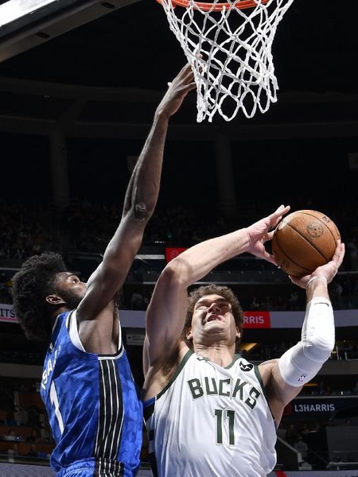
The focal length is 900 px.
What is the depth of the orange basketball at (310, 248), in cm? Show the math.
Opposite edges: (271, 239), (340, 239)
Physical size ≈ 29.3 cm
Size in the image = 340 − 271 = 69 px
Depth = focal length × physical size / size in the image = 900 × 29.3 / 69 = 382.2 cm
